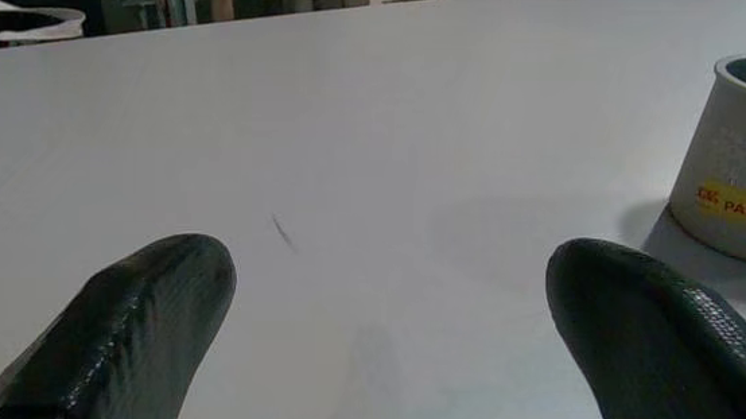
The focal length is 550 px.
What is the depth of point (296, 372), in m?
0.191
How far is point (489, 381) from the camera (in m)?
0.188
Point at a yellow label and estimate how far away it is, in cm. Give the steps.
Location: (722, 200)
Opposite edges: (729, 220), (737, 188)
Span in the image = sqrt((737 - 729)^2 + (220 - 188)^2) = 33 px
True span: about 1.5 cm
Depth = focal length * true span / span in the image = 550 * 1.5 / 33 = 25.0 cm
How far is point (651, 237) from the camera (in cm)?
26.2
